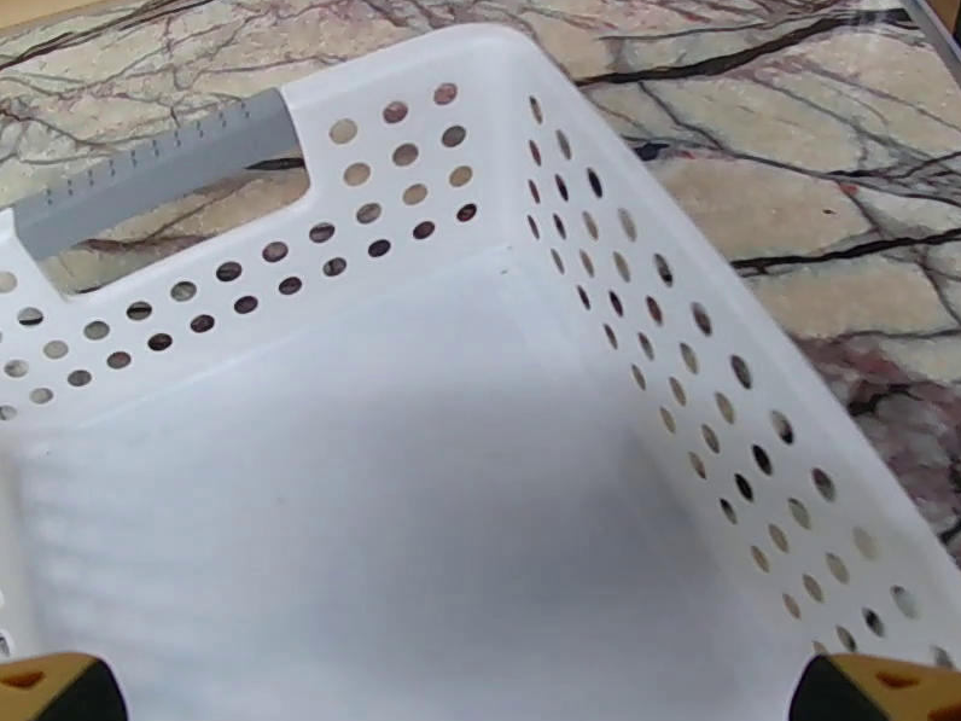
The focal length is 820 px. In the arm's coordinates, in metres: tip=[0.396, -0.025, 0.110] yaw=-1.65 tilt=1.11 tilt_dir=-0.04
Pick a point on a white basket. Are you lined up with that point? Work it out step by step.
White basket: pixel (458, 527)
Going straight down, the gripper lands at: (511, 712)
Error right in the picture ≈ -0.013 m
Error up in the picture ≈ 0.052 m
Picture right, in the arm's axes = (cos(yaw), sin(yaw)) = (cos(-1.65), sin(-1.65)) = (-0.079, -0.997)
Picture up, in the arm's axes = (-sin(yaw), cos(yaw)) = (0.997, -0.079)
Move = error right × picture right + error up × picture up = -0.013 × (-0.079, -0.997) + 0.052 × (0.997, -0.079) = (0.053, 0.009) m
Target = tip + move = (0.396, -0.025) + (0.053, 0.009) = (0.449, -0.016) m
Length of the move = √(0.053² + 0.009²) = 0.054 m
Lined up (within 0.02 m)? 0.054 ≥ 0.02, so no
